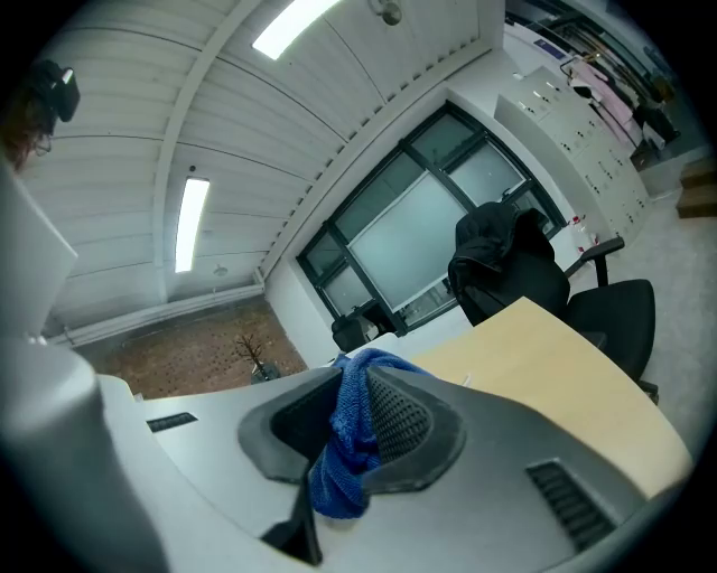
In this image, the depth of point (359, 281) is roughly 2.79 m.
In this photo, of point (472, 163) and point (220, 339), the one closer to the camera is point (472, 163).
Along the camera's viewing axis, point (362, 215) is 2.66 m out.
In camera coordinates, point (196, 303) has a depth of 2.14 m.
Looking through the camera, point (198, 271) is about 2.17 m away.
Point (362, 215) and point (472, 163) sit about 1.77 m from each other.
